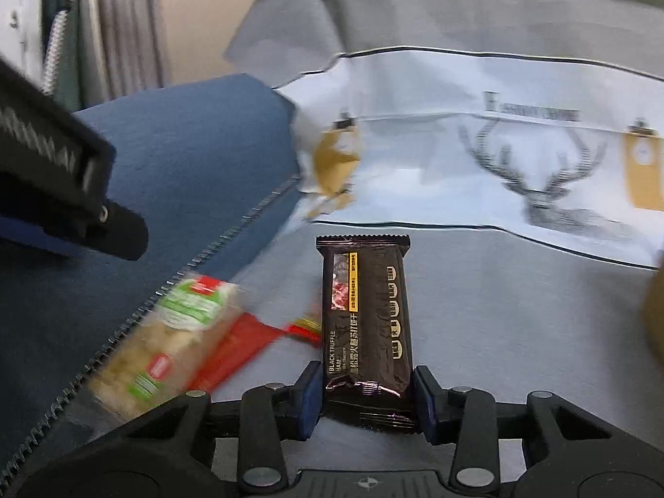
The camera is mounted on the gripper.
To bring the grey sofa cover seen at x=518, y=311 to the dark brown black-truffle cracker packet, should the robot move it toward the left or the right side of the image?
Answer: left
Is the dark brown black-truffle cracker packet too wide to fit between the fingers when they open to 6.5 centimeters?
Answer: nope
camera-relative depth of the grey sofa cover seen at x=518, y=311 versus the dark brown black-truffle cracker packet: farther or closer?
Answer: farther
